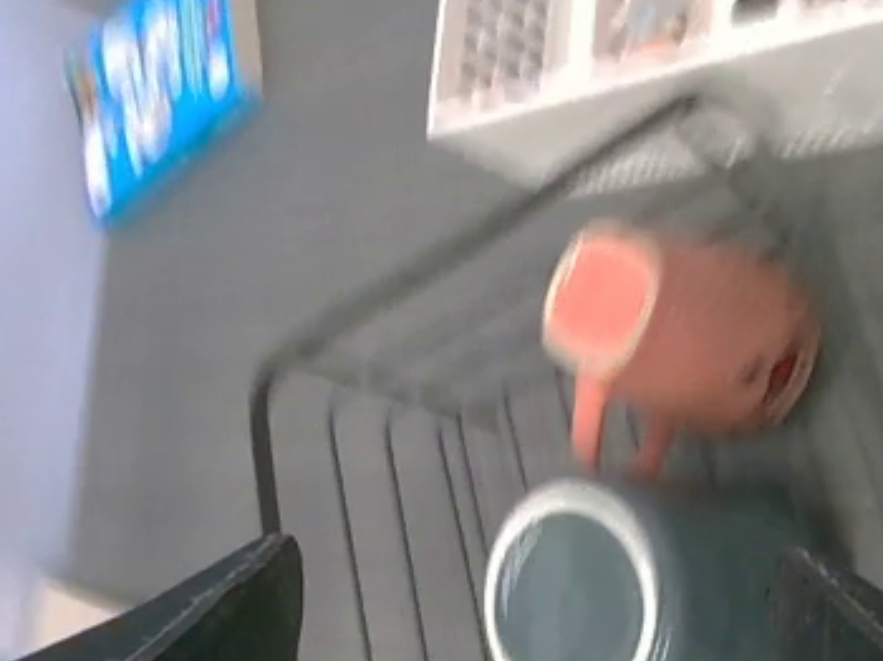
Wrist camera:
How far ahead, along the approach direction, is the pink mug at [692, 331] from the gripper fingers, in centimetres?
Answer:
14.4
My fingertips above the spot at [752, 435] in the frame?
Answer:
no
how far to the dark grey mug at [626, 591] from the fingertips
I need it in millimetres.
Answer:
150
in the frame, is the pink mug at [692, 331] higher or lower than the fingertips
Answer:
higher
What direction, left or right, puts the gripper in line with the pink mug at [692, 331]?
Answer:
right
